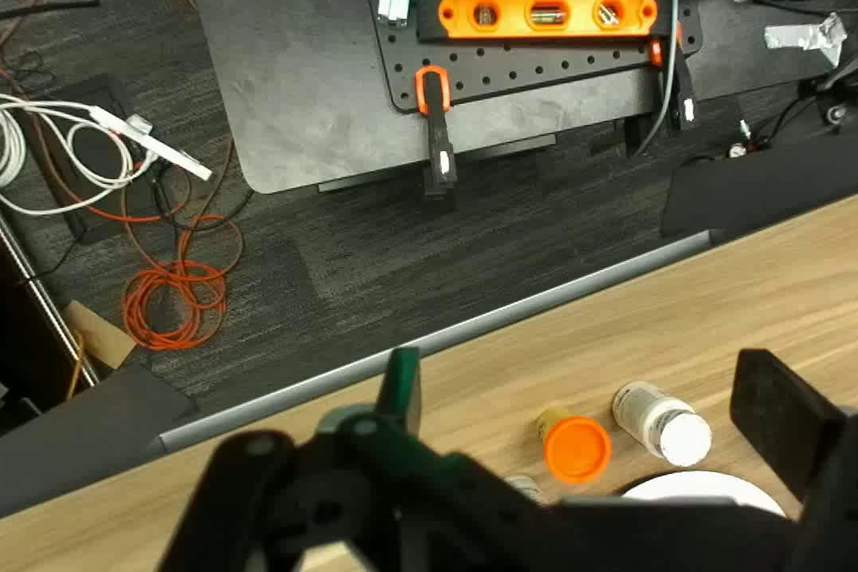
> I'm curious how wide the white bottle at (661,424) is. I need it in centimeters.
4.6
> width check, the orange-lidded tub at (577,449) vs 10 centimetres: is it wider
nope
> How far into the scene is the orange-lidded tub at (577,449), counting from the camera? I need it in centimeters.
44.7
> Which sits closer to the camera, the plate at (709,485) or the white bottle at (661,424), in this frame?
white bottle
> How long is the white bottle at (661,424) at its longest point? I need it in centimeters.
8.8
